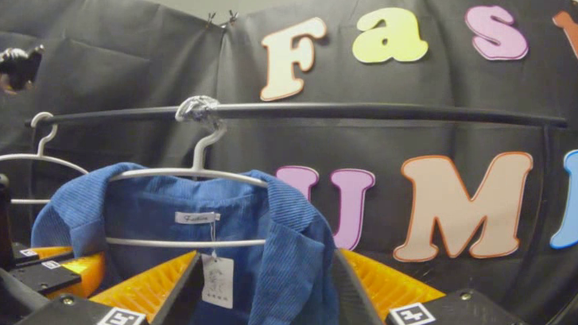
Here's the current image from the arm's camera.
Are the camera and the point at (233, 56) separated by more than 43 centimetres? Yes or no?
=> yes
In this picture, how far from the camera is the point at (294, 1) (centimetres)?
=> 87.6 centimetres
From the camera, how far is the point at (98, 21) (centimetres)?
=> 59.3 centimetres
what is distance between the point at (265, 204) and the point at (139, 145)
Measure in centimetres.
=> 64.2 centimetres
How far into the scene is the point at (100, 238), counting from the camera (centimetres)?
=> 19.6 centimetres
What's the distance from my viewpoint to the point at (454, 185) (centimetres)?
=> 52.0 centimetres
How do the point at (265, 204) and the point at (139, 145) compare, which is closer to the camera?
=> the point at (265, 204)
